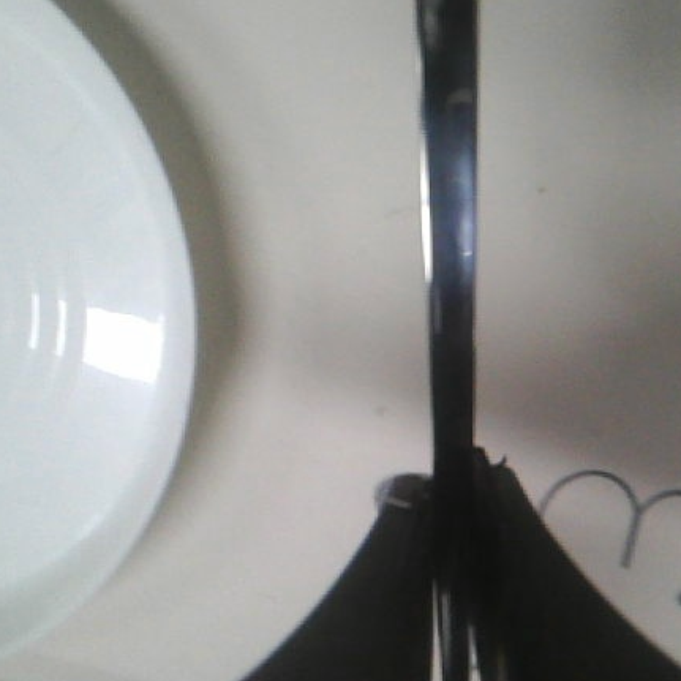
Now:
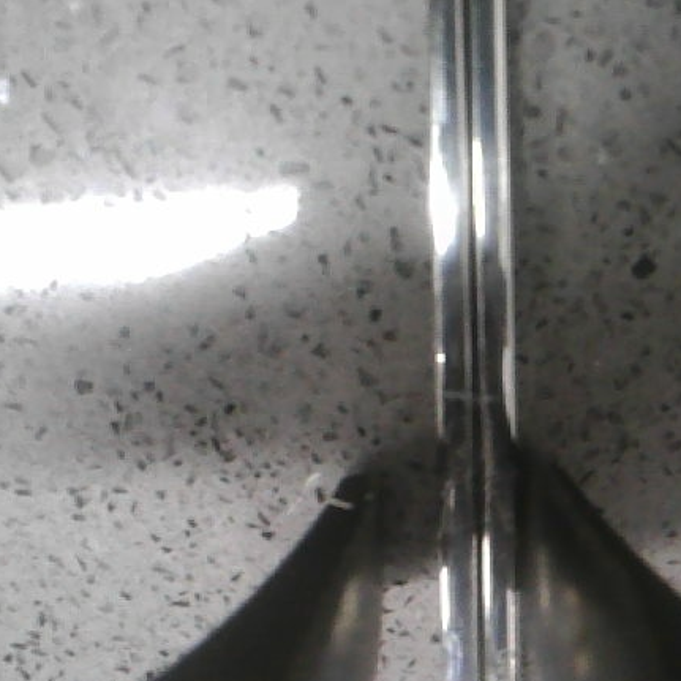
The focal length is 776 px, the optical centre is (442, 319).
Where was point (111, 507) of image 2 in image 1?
out of view
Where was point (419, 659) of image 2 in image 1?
out of view
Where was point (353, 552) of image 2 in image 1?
on the gripper
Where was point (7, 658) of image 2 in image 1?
out of view
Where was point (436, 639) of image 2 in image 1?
out of view
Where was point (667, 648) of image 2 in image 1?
on the gripper
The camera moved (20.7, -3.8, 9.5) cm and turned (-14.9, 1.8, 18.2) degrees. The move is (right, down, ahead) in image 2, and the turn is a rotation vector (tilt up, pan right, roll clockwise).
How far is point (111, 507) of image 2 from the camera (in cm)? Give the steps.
Same point in image 1: out of view, so can't triangulate
Depth by eye: about 12.1 cm
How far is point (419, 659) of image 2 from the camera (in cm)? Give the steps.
Same point in image 1: out of view, so can't triangulate
Depth by eye: about 13.6 cm
